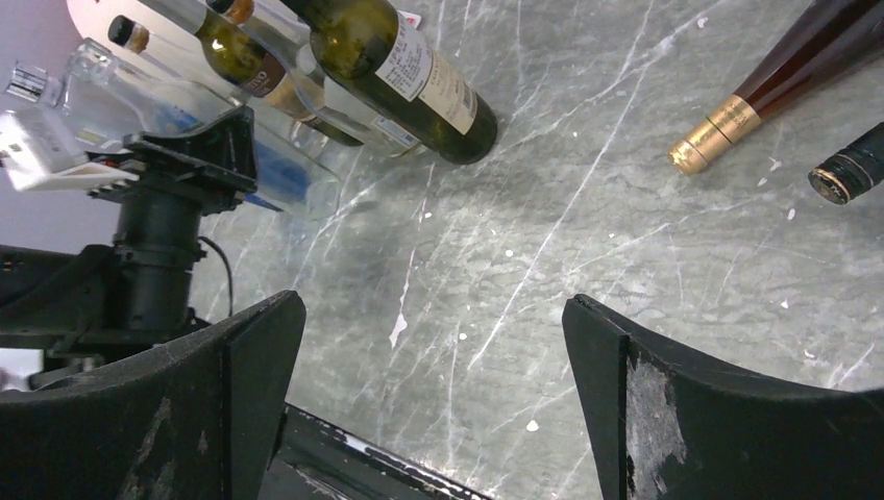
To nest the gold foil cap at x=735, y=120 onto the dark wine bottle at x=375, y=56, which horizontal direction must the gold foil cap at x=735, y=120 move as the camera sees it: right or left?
Left

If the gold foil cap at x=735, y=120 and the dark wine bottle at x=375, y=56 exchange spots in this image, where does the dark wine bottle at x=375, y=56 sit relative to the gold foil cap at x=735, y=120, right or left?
Right

